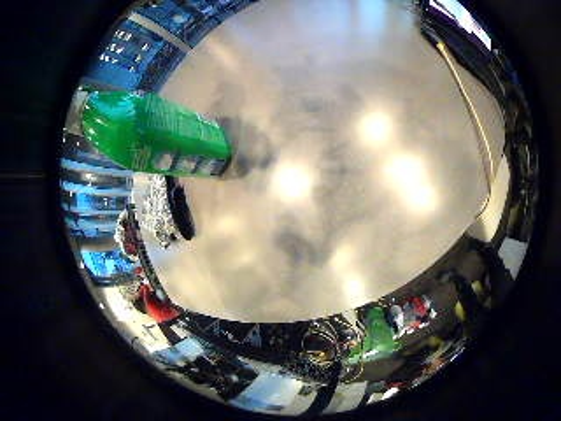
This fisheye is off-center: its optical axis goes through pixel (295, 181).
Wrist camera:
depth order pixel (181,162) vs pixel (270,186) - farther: Pixel (270,186)
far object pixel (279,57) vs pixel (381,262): Pixel (279,57)
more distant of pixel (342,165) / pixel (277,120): Pixel (277,120)
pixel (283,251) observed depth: 14.3 cm
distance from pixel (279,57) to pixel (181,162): 21.5 cm
